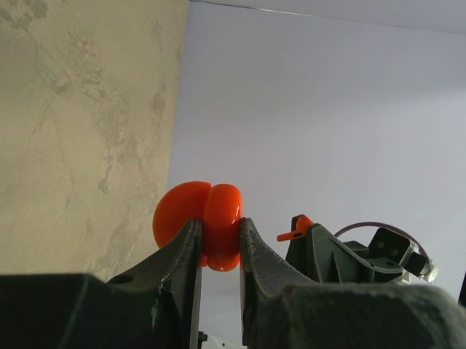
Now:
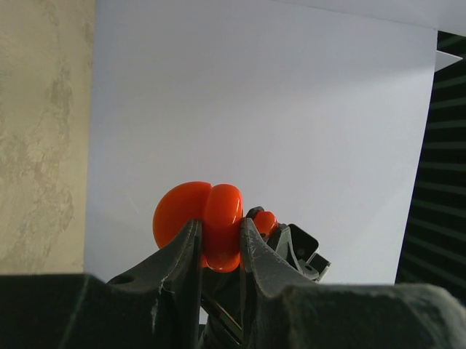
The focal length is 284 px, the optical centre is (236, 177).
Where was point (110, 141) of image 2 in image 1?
[188, 143]
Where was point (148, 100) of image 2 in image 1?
[223, 109]
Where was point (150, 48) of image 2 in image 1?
[227, 64]
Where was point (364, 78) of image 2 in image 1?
[432, 92]
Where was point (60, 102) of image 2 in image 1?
[158, 110]
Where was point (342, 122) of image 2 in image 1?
[405, 135]
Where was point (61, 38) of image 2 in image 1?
[163, 59]
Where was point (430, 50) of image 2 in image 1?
out of view
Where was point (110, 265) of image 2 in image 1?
hidden
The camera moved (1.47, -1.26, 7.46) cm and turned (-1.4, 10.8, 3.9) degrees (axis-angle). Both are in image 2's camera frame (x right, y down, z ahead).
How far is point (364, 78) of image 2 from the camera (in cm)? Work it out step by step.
Match in image 1: (432, 92)
Lens distortion: small
Without the rotation = (432, 92) rotated by (1.4, -10.8, -3.9) degrees = (357, 83)
Parallax in x = 357 - 364 = -7 px, too small to triangulate
Estimated depth ≈ 78.0 cm
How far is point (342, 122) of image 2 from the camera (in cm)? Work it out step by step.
Match in image 1: (405, 135)
Lens distortion: small
Without the rotation = (405, 135) rotated by (1.4, -10.8, -3.9) degrees = (337, 123)
Parallax in x = 337 - 342 = -5 px, too small to triangulate
Estimated depth ≈ 77.8 cm
